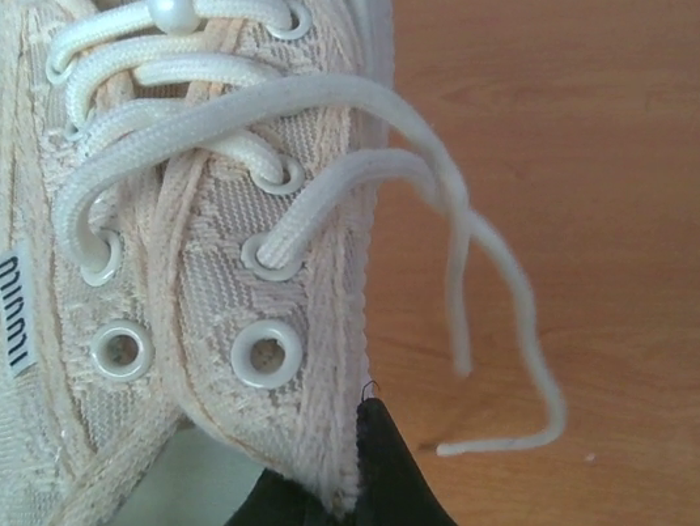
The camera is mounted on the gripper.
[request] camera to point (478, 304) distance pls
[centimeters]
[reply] 33.0
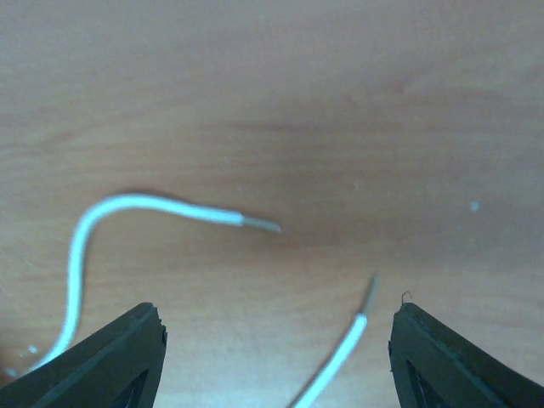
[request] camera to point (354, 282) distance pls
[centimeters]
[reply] 16.3
